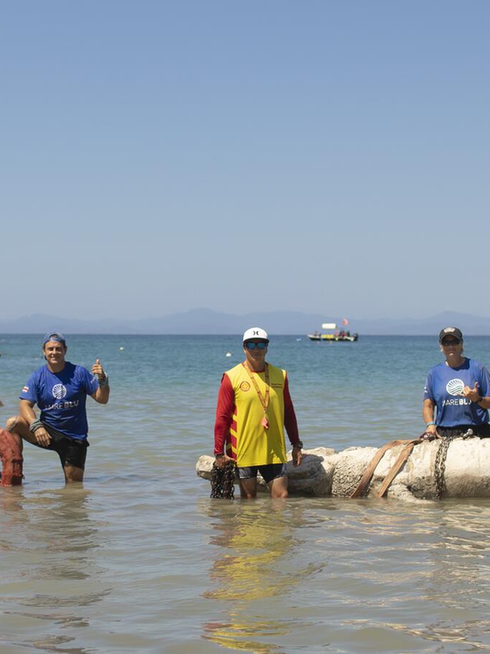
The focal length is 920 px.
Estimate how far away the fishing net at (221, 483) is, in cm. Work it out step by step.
Edges: (228, 462), (225, 499)
True size ~ 36.1 cm
Size in pixels = sqrt((228 - 225)**2 + (499 - 462)**2) = 37 px
Depth = focal length * true size / size in pixels = 920 * 36.1 / 37 = 897.6 cm
